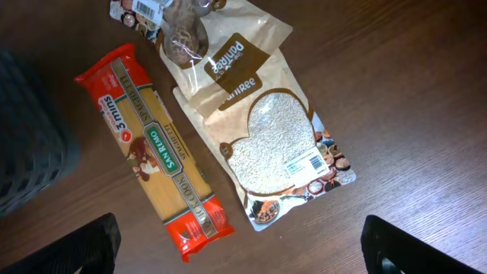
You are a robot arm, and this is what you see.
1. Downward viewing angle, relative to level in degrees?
83
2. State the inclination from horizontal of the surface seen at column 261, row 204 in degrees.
10
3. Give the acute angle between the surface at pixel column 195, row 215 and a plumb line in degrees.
71
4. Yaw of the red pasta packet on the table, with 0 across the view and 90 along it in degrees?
58
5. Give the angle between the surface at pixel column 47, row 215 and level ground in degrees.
0
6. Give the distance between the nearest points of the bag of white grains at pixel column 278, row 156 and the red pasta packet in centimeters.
2.0
